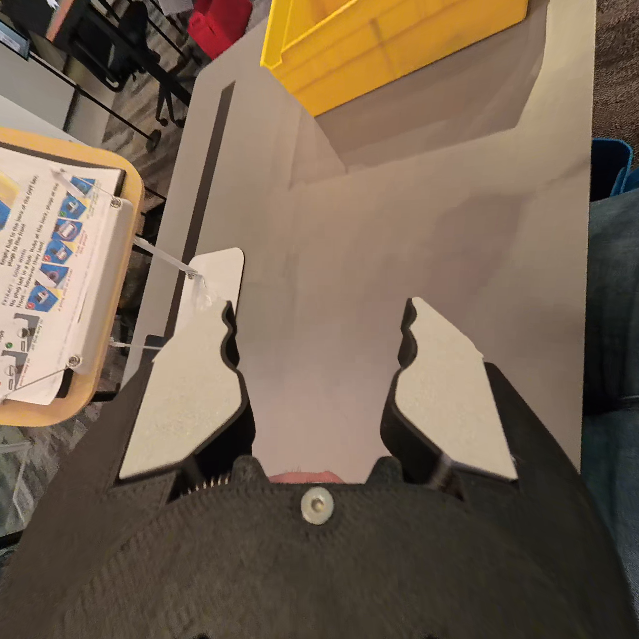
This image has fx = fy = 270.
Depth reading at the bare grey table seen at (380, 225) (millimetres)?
320 mm
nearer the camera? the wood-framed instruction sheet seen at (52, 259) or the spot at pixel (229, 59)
the wood-framed instruction sheet seen at (52, 259)
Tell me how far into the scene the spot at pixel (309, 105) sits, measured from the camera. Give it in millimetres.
398 mm
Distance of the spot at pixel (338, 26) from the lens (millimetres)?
288 mm
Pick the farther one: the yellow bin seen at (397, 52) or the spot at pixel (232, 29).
the spot at pixel (232, 29)
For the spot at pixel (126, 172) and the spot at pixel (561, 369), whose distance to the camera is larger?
the spot at pixel (126, 172)
